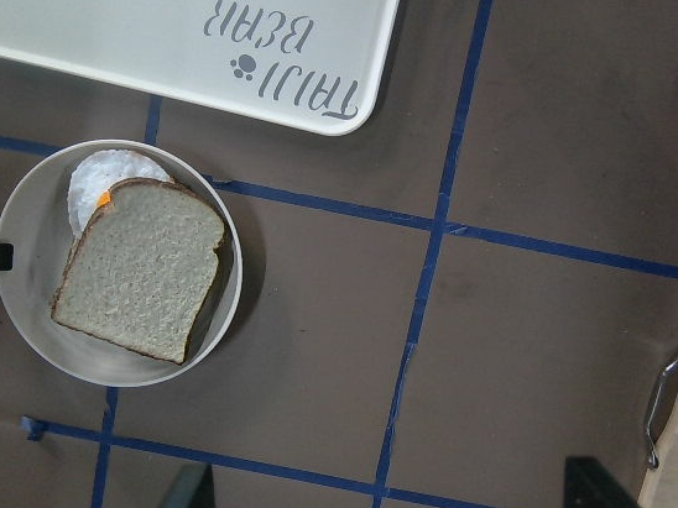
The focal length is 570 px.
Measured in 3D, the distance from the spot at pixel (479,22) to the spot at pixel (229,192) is 24 centimetres.
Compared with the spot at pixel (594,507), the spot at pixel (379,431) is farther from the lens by 37 centimetres.
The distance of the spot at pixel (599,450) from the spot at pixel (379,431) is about 19 centimetres.
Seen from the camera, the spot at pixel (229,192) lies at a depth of 48 centimetres.
